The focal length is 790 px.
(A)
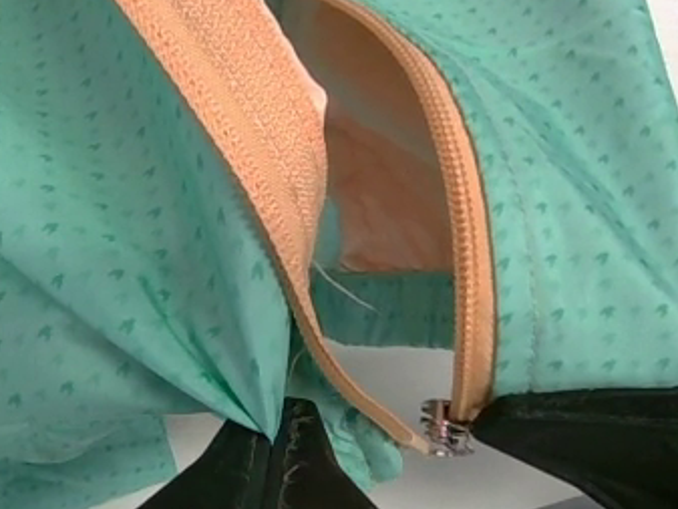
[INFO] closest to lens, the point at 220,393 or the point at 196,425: The point at 220,393
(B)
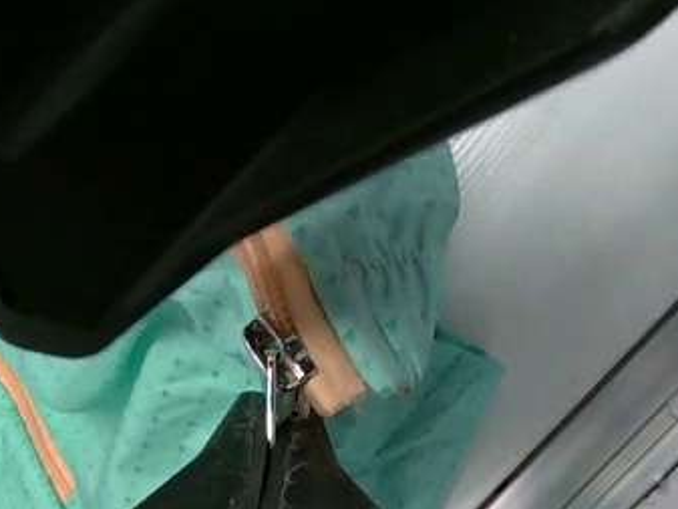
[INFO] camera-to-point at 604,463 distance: 30 cm
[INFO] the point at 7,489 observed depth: 32 cm
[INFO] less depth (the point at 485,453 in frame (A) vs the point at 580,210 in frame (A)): The point at 580,210 in frame (A)
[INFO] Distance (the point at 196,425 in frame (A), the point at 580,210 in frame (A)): 21 cm
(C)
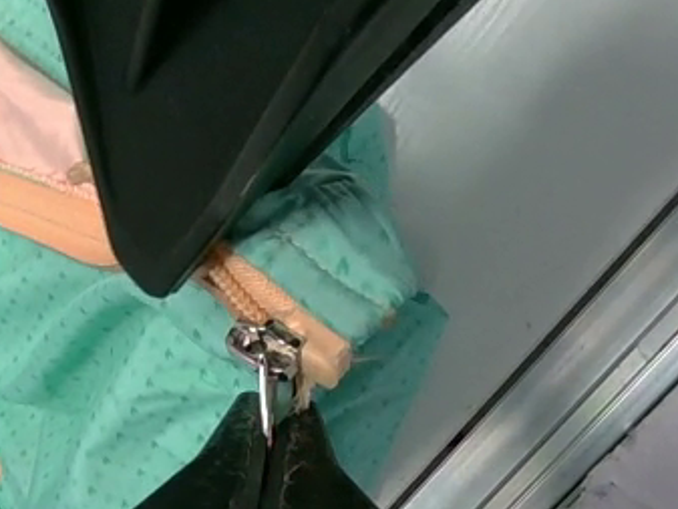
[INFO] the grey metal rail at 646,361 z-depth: 26 cm
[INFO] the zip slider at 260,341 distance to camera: 14 cm
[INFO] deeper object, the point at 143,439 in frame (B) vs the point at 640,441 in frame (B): The point at 640,441 in frame (B)
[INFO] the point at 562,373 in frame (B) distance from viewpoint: 30 cm
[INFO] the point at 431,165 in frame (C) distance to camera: 28 cm
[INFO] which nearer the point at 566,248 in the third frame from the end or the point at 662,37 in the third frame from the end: The point at 566,248 in the third frame from the end
